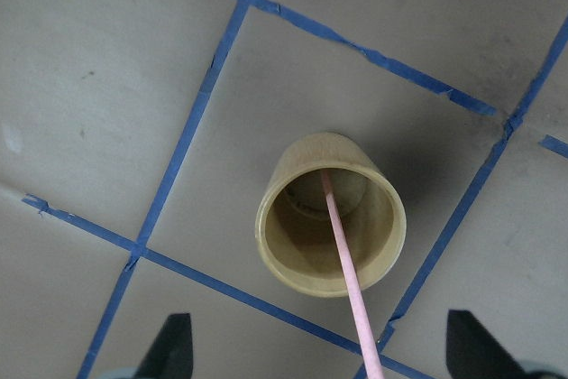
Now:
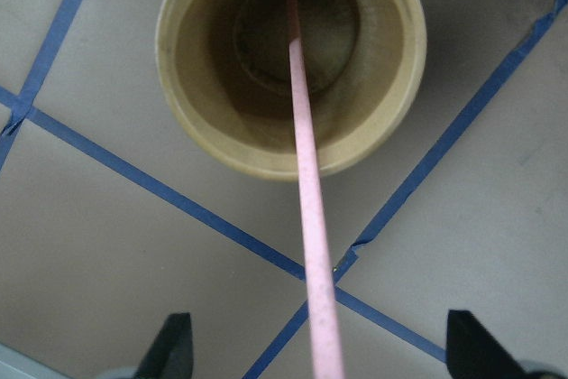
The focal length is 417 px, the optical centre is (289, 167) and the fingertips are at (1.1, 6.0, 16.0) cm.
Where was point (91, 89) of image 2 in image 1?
[186, 231]
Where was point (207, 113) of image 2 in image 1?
[283, 258]
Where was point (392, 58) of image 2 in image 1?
[389, 213]
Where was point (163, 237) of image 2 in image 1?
[244, 330]
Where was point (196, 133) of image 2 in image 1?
[281, 275]
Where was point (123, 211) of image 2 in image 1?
[212, 314]
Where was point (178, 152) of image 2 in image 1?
[249, 267]
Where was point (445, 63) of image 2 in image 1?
[435, 179]
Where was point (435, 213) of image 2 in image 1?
[448, 289]
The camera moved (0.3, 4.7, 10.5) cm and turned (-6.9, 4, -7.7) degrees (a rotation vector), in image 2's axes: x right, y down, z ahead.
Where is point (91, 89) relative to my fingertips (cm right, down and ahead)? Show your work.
Match in image 1: (186, 231)
Lens distortion: small
Corrected for the turn = (186, 231) rotated by (6.9, -4, 7.7) degrees = (151, 165)
Parallax in y = 165 − 89 = 76 px
Pixels from centre = 165 − 167 = -2 px
Depth = (focal length × move down − pixels from centre × move ahead) ÷ parallax = (417 × 4.7 − (-2) × 10.5) ÷ 76 = (1959.9 − (-21)) ÷ 76 = 1980.9 ÷ 76 = 26.1 cm
Right of the camera = (x − centre x) × depth ÷ focal length = (91 − 289) × 26.1 ÷ 417 = -12.4 cm
Down from the camera = (y − centre y) × depth ÷ focal length = (89 − 167) × 26.1 ÷ 417 = -4.9 cm
Offset = (right, down, depth) − fingertips = (-12.4, -4.9, 26.1) − (1.1, 6.0, 16.0) = (-13.5, -10.9, 10.1) cm
Would closing now pinch that exact spot? no
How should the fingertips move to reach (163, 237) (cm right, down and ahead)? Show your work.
Match in image 1: (244, 330)
Lens distortion: small
Corrected for the turn = (244, 330) rotated by (6.9, -4, 7.7) degrees = (199, 267)
Parallax in x = 199 − 163 = 36 px
Pixels from centre = 199 − 289 = -90 px
Depth = (focal length × move right − pixels from centre × move ahead) ÷ parallax = (417 × 0.3 − (-90) × 10.5) ÷ 36 = (125.1 − (-945)) ÷ 36 = 1070.1 ÷ 36 = 29.7 cm
Right of the camera = (x − centre x) × depth ÷ focal length = (163 − 289) × 29.7 ÷ 417 = -9.0 cm
Down from the camera = (y − centre y) × depth ÷ focal length = (237 − 167) × 29.7 ÷ 417 = 5.0 cm
Offset = (right, down, depth) − fingertips = (-9.0, 5.0, 29.7) − (1.1, 6.0, 16.0) = (-10.1, -1.0, 13.7) cm
Would closing now pinch that exact spot? no
